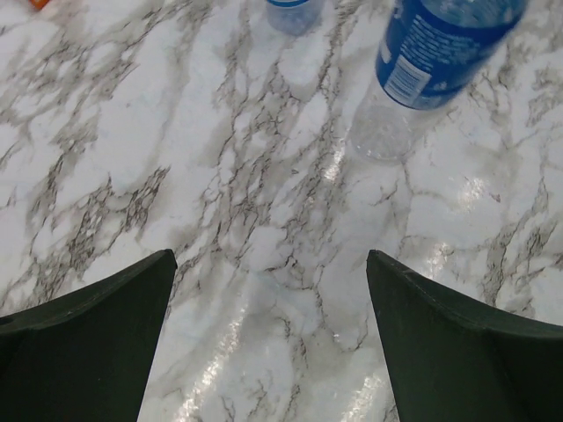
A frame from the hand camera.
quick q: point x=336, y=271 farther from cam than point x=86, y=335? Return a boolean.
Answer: true
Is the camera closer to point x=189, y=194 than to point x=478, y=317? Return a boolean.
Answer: false
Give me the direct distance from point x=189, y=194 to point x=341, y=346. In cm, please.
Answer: 18.8 cm
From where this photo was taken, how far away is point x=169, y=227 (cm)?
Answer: 31.1 cm
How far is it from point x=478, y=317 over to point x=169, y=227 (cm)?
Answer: 27.4 cm
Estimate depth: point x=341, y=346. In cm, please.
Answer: 28.2 cm
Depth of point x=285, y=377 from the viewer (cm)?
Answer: 27.8 cm
